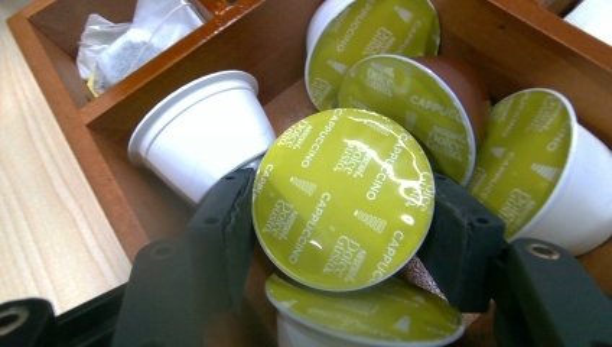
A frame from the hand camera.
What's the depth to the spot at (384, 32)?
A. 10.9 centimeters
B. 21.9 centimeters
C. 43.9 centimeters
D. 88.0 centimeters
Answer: A. 10.9 centimeters
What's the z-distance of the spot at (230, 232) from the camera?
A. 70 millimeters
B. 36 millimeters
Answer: A. 70 millimeters
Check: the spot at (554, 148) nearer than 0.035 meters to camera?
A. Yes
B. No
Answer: B. No
